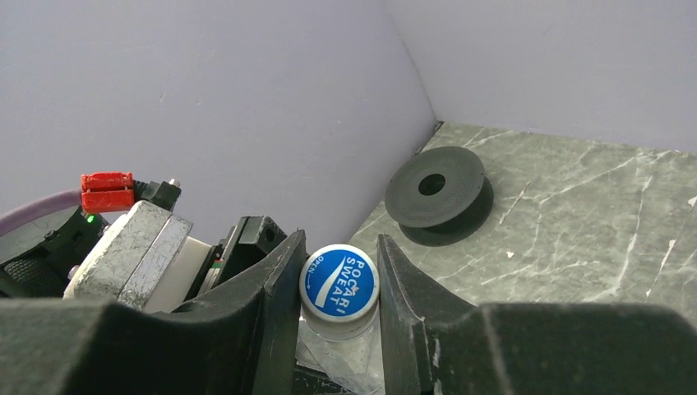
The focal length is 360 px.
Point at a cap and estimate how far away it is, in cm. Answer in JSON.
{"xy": [339, 281], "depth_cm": 12.5}
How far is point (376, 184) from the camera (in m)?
0.843
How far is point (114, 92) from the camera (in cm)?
50.6
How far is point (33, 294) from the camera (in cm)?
17.7
